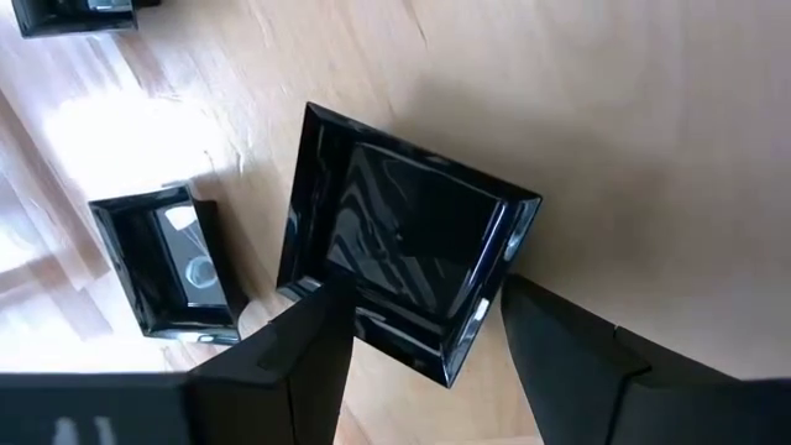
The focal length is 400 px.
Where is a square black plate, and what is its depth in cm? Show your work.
Location: (408, 224)
Opposite edges: (289, 208), (496, 292)
Size in the image = √((496 - 289)² + (292 - 208)²) = 223 px
Real size ≈ 6.1 cm
Distance from the camera = focal length · real size / size in the image = 400 · 6.1 / 223 = 10.9 cm
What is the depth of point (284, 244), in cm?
11.9
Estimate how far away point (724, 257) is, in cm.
9.1
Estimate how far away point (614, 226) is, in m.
0.098
